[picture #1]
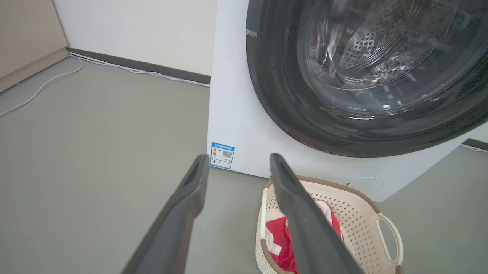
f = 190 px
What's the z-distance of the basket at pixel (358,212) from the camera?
47.1 centimetres

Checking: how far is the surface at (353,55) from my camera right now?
36.3 centimetres

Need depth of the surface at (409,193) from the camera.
66.3 centimetres

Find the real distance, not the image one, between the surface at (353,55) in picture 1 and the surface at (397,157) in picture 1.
29.7 centimetres

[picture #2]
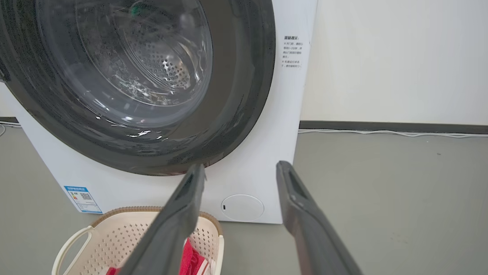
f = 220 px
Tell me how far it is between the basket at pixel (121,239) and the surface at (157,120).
31.2 centimetres

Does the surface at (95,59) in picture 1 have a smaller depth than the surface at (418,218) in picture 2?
no

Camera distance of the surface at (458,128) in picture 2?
83.5 centimetres

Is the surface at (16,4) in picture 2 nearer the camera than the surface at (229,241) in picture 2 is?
yes

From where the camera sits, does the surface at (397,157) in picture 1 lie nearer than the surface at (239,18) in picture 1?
no

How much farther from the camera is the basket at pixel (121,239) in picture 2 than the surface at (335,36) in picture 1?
15.8 centimetres

